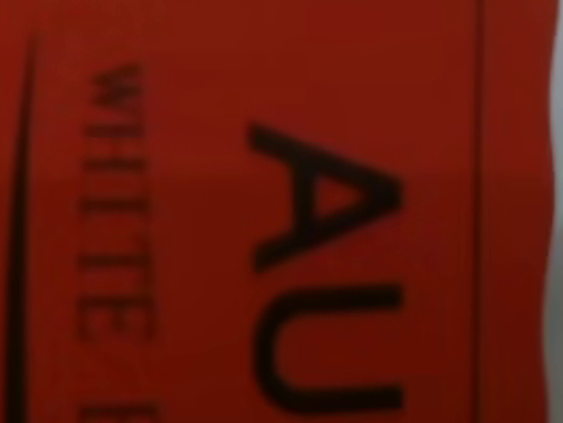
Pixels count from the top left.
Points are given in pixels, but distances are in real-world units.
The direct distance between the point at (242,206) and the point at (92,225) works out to 0.01 meters.
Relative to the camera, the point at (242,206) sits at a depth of 0.09 meters.
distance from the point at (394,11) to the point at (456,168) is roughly 0.01 meters
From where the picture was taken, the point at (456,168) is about 0.09 meters away.
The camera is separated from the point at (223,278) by 0.09 meters.
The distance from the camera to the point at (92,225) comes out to 0.09 meters.
